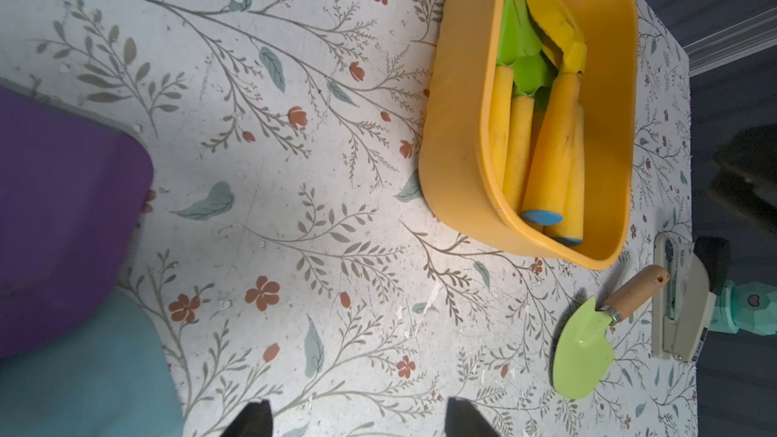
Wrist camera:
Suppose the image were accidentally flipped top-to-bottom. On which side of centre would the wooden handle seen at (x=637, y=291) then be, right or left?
right
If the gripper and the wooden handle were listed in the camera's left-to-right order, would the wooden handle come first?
no
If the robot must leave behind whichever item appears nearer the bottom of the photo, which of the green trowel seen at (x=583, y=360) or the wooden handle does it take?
the wooden handle
